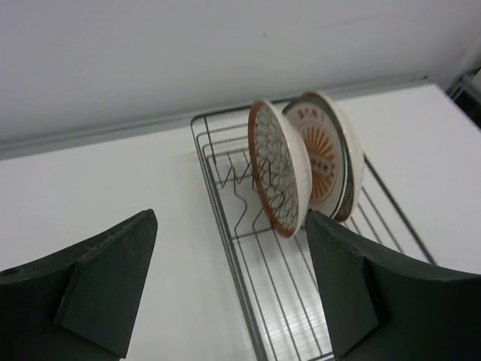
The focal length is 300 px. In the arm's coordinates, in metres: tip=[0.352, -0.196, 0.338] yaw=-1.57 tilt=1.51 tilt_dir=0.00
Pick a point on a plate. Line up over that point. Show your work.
Plate: pixel (278, 152)
Spot straight below the gripper: (224, 333)
Offset right in the picture ≈ 0.076 m
Offset up in the picture ≈ 0.239 m
Picture right, in the arm's axes = (cos(yaw), sin(yaw)) = (cos(-1.57), sin(-1.57)) = (0.001, -1.000)
Picture up, in the arm's axes = (-sin(yaw), cos(yaw)) = (1.000, 0.001)
Move = offset right × picture right + offset up × picture up = 0.076 × (0.001, -1.000) + 0.239 × (1.000, 0.001) = (0.239, -0.076) m
Target = tip + move = (0.352, -0.196) + (0.239, -0.076) = (0.591, -0.272) m
Length of the move = √(0.239² + (-0.076)²) = 0.251 m
Lined up to begin with (within 0.02 m)? 0.251 ≥ 0.02, so no
